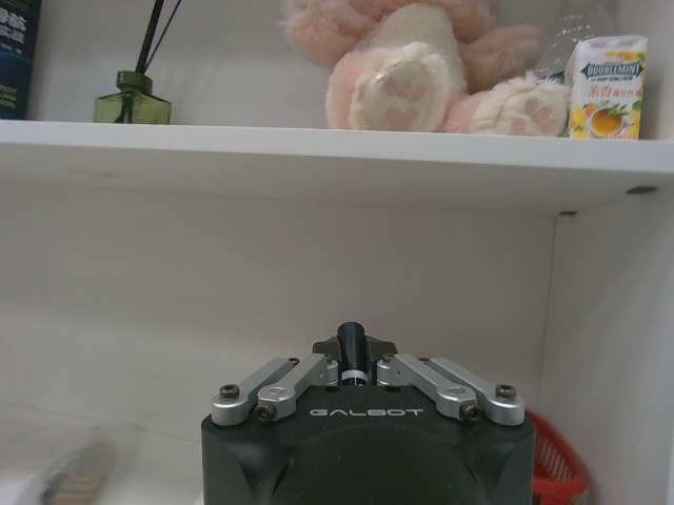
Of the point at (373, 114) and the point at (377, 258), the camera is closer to the point at (373, 114).
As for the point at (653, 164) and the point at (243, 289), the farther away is the point at (243, 289).
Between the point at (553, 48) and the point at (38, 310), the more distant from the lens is the point at (38, 310).
